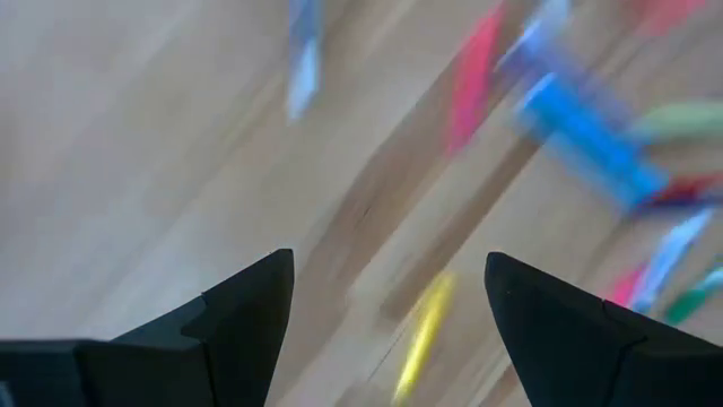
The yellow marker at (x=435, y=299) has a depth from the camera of 24.1 cm.
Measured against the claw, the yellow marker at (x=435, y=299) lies right.
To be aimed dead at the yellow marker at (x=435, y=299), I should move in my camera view down.
